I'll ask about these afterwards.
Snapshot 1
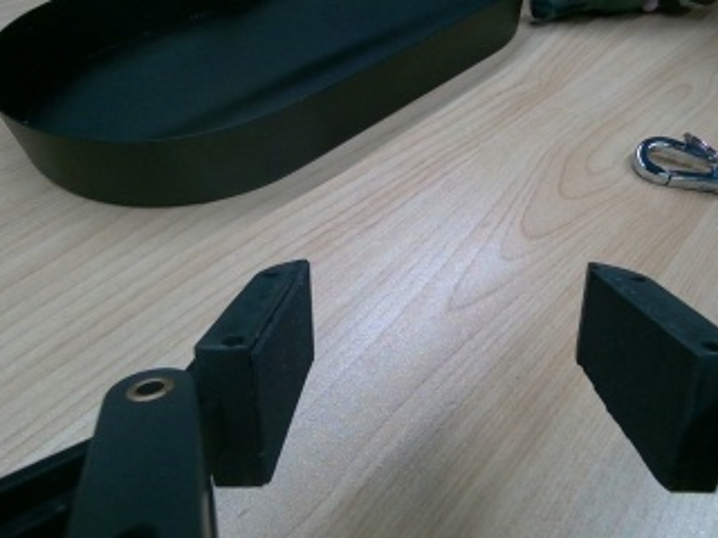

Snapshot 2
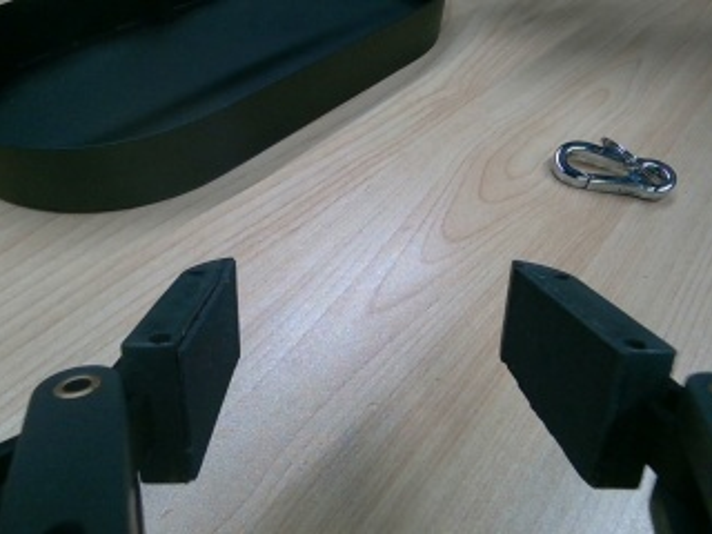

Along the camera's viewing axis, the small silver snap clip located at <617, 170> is 21.3 centimeters out.
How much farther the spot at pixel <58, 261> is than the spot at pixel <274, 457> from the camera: 3.8 centimeters.
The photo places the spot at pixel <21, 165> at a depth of 16.7 centimeters.
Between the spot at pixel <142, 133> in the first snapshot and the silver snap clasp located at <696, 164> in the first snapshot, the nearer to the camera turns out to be the silver snap clasp located at <696, 164> in the first snapshot.
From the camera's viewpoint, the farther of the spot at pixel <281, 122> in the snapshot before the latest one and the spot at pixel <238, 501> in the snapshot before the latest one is the spot at pixel <281, 122> in the snapshot before the latest one.
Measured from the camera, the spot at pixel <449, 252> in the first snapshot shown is 17.6 centimeters away.
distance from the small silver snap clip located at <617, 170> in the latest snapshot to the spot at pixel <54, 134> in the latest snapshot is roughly 25.1 centimeters
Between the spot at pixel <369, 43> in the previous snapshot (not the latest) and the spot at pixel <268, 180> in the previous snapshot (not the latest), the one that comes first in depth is the spot at pixel <268, 180> in the previous snapshot (not the latest).
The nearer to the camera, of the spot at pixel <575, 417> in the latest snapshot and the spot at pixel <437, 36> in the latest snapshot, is the spot at pixel <575, 417> in the latest snapshot.
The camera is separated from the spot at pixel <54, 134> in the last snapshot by 21.3 centimeters.
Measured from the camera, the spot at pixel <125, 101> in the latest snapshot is 23.3 centimeters away.
